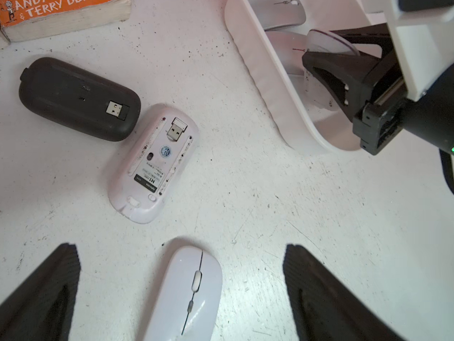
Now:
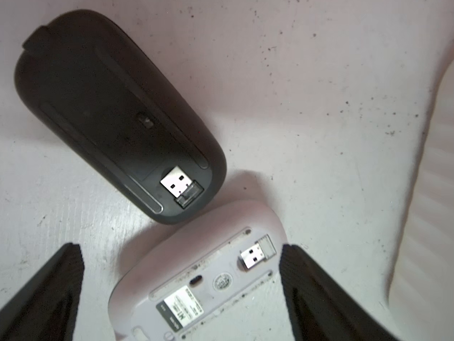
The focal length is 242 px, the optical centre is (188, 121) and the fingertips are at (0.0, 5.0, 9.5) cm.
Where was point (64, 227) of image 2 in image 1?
[68, 178]
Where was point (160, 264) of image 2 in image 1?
[126, 158]
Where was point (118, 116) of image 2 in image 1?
[72, 89]
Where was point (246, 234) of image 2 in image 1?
[164, 120]
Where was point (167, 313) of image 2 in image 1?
[143, 182]
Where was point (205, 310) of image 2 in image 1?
[165, 172]
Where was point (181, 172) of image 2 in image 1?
[114, 103]
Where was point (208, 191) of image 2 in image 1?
[132, 108]
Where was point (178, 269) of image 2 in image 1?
[136, 153]
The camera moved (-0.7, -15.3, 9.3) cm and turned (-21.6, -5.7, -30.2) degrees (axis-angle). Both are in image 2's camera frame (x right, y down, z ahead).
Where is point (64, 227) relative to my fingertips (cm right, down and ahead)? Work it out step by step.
Same point in image 1: (68, 178)
Lens distortion: small
Without the rotation = (68, 178) rotated by (21.6, 5.7, 30.2) degrees = (104, 28)
Disparity in y = 28 - 227 = -199 px
Pixels from centre = 28 - 121 = -93 px
Depth = (focal length × move down - pixels from centre × move ahead) / disparity = (242 × (-15.3) - (-93) × 9.3) / (-199) = (-3702.6 - (-864.9)) / (-199) = -2837.7 / (-199) = 14.3 cm
Right of the camera ≈ -7.4 cm
Down from the camera ≈ 5.9 cm
Offset = (right, down, depth) - fingertips = (-7.4, 5.9, 14.3) - (0.0, 5.0, 9.5) = (-7.4, 0.9, 4.8) cm
Between the fingers? no
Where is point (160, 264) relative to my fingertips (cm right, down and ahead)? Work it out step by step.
Same point in image 1: (126, 158)
Lens distortion: small
Without the rotation = (126, 158) rotated by (21.6, 5.7, 30.2) degrees = (162, 39)
Disparity in y = 39 - 264 = -225 px
Pixels from centre = 39 - 121 = -82 px
Depth = (focal length × move down - pixels from centre × move ahead) / disparity = (242 × (-15.3) - (-82) × 9.3) / (-225) = (-3702.6 - (-762.6)) / (-225) = -2940 / (-225) = 13.1 cm
Right of the camera ≈ -1.5 cm
Down from the camera ≈ 7.3 cm
Offset = (right, down, depth) - fingertips = (-1.5, 7.3, 13.1) - (0.0, 5.0, 9.5) = (-1.5, 2.3, 3.6) cm
Between the fingers? no
